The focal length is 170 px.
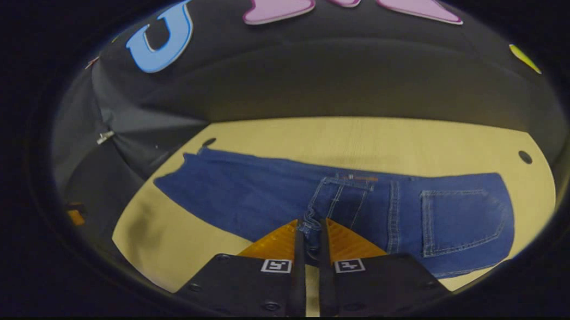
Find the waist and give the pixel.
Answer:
(340,195)

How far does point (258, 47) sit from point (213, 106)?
11.40 inches

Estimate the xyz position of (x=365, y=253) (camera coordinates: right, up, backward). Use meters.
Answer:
(0.046, -0.065, -0.074)

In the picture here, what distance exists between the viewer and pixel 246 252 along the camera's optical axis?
0.280ft

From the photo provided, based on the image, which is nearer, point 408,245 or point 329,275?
point 329,275

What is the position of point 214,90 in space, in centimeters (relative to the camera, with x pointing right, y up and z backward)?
(-19.7, 21.1, -37.2)

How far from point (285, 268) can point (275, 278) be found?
0.01m

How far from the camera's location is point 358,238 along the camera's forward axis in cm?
9.7

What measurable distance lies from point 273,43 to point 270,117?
264 millimetres

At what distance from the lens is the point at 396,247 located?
119mm

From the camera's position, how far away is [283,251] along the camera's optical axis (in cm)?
8.8

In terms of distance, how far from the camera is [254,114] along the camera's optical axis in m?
0.46

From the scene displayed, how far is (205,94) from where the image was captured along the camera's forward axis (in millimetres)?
396

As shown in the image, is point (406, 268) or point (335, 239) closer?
point (406, 268)

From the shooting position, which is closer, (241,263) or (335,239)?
(241,263)

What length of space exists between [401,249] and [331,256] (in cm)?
11.1

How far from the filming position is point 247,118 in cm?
49.6

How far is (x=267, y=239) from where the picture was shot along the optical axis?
0.11 meters
